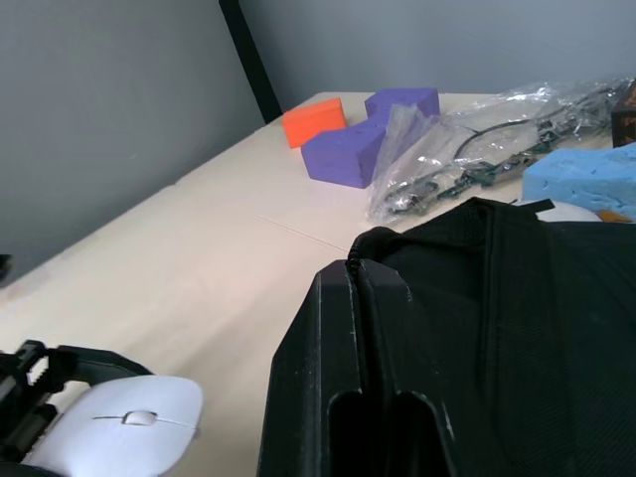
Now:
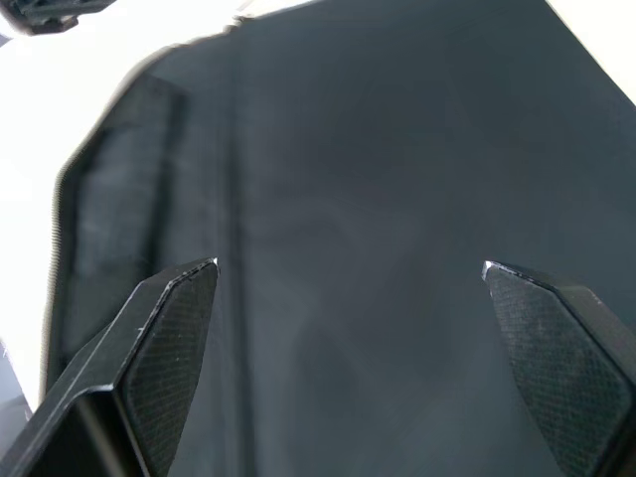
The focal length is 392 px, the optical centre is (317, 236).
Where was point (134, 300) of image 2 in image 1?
on the gripper
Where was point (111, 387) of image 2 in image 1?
on the gripper
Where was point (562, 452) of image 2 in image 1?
on the gripper
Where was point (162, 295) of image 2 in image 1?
on the gripper
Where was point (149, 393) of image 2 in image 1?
on the gripper
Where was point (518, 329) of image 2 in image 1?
on the gripper
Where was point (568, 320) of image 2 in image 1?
on the gripper
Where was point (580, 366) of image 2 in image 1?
on the gripper
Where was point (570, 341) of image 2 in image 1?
on the gripper
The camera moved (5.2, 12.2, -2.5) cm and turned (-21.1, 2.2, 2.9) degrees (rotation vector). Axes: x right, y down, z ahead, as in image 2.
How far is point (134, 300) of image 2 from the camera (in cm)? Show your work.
Match in image 1: it moves with the camera, so can't triangulate
Depth by eye ≈ 7.3 cm
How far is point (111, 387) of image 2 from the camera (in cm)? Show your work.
Match in image 1: it moves with the camera, so can't triangulate
Depth by eye ≈ 5.5 cm
